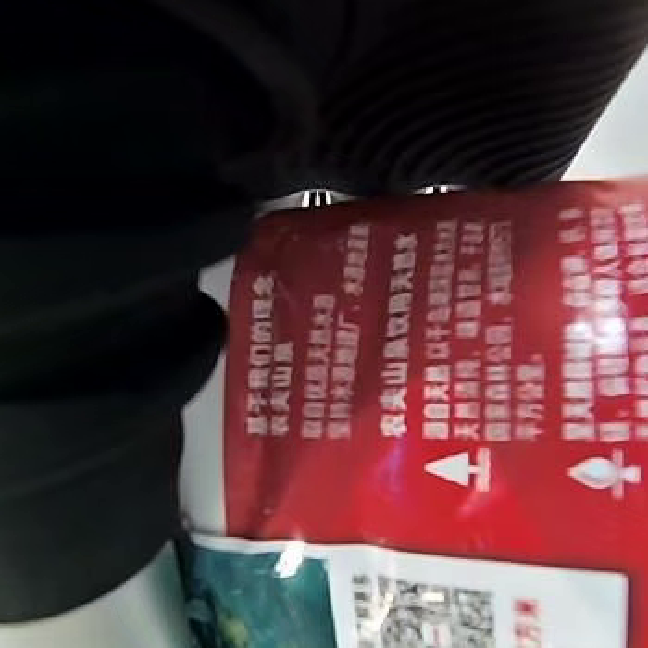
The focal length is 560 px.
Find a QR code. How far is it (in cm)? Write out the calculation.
Position in the image: (424, 628)
Edges: (355, 619), (492, 640)
Size in the image = √((492 - 355)² + (640 - 619)²) = 139 px
Physical size ≈ 1.5 cm
Distance from the camera = focal length · physical size / size in the image = 560 · 1.5 / 139 = 6.0 cm
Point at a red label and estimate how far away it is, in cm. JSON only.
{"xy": [593, 376], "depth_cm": 5.6}
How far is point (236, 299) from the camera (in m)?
0.070
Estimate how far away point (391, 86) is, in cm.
5.8
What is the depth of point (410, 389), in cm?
6.1
